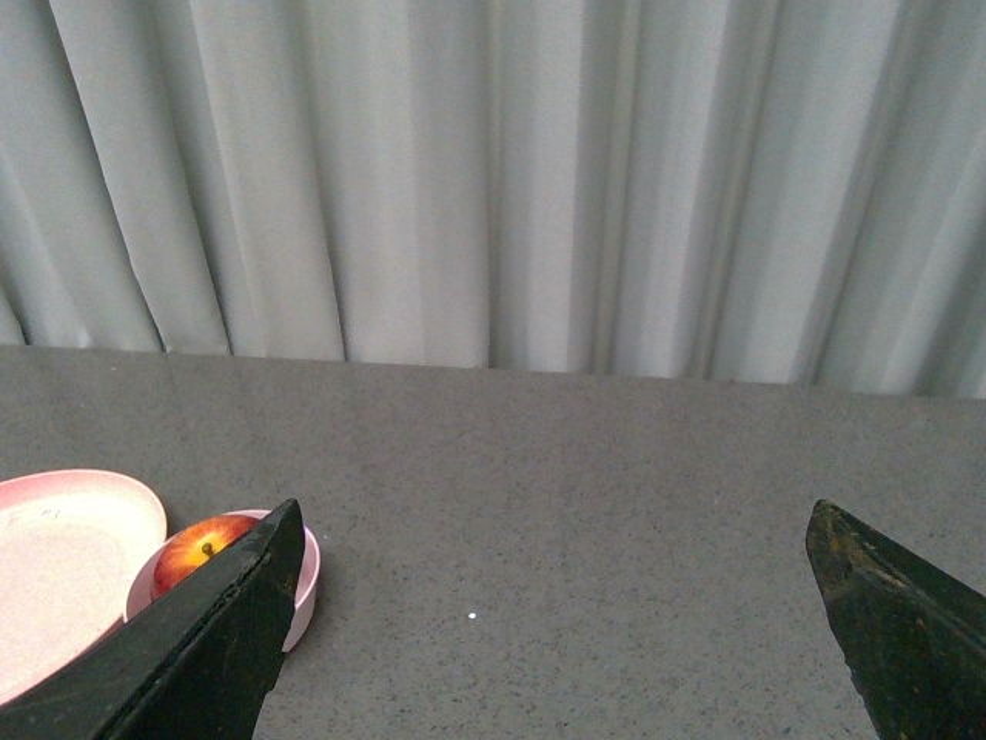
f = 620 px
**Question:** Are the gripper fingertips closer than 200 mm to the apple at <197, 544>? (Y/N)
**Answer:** N

